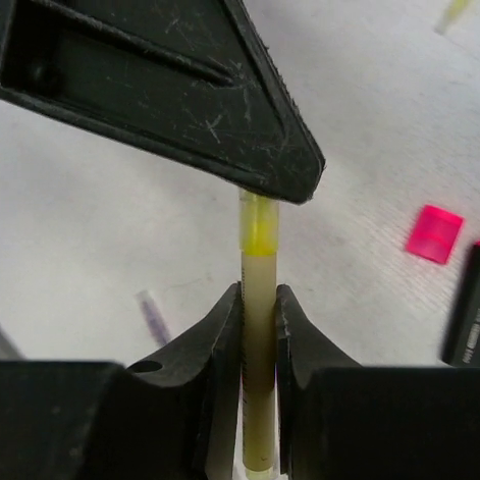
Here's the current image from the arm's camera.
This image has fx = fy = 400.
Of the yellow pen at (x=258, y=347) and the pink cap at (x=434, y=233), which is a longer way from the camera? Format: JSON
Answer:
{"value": "pink cap"}
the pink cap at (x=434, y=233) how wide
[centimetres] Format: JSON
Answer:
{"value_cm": 2.6}
